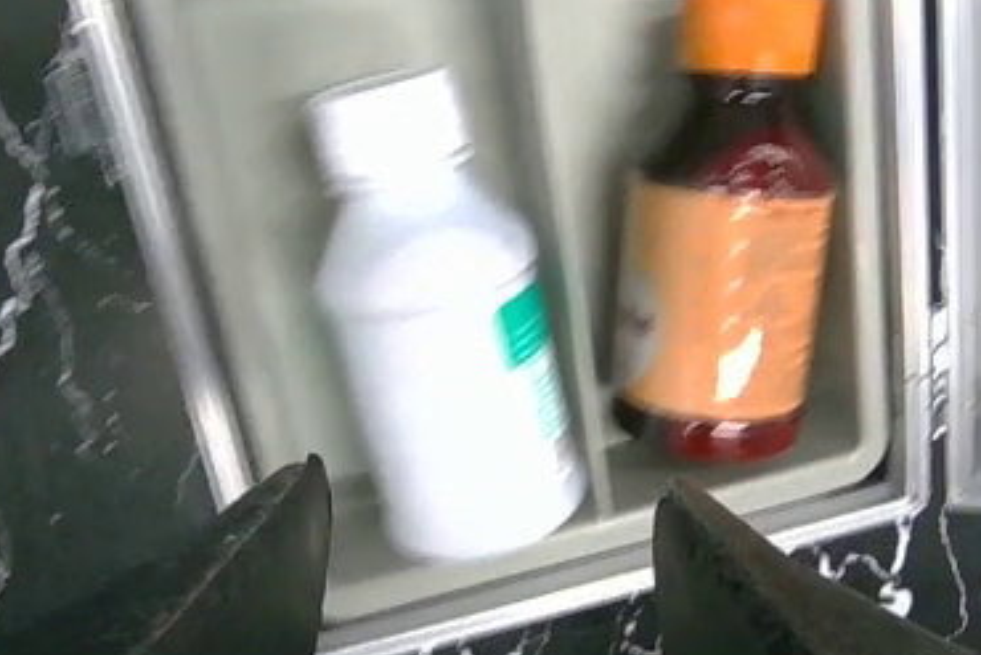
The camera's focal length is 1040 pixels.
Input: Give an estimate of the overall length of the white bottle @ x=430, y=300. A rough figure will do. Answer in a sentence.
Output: The longest visible dimension of the white bottle @ x=430, y=300 is 10 cm.
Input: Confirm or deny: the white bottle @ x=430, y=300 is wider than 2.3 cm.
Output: Yep
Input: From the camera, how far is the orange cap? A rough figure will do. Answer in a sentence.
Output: The orange cap appears at a camera distance of 21 cm.
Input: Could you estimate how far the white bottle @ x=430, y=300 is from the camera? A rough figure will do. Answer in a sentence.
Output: The z-distance from the camera to the white bottle @ x=430, y=300 is 20 cm.
